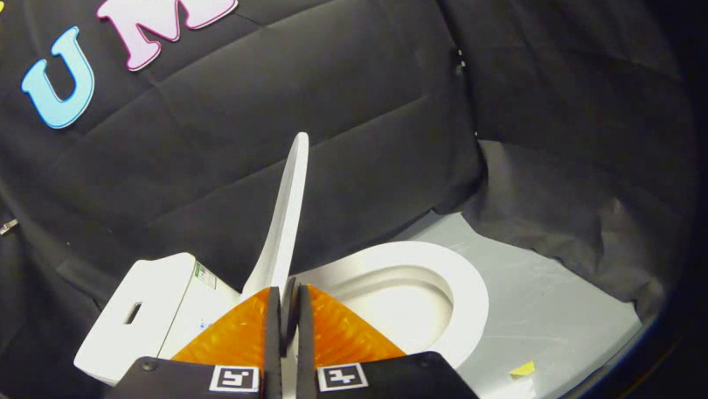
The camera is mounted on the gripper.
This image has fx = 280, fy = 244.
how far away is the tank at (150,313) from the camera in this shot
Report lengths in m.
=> Roughly 0.383m.
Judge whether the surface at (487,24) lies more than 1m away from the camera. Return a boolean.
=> False
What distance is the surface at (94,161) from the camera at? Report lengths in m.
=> Roughly 0.633m.
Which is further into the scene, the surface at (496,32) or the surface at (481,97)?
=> The surface at (481,97).
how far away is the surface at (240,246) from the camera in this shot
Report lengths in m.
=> Roughly 1.020m.
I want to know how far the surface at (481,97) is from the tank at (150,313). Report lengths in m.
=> Roughly 1.129m.
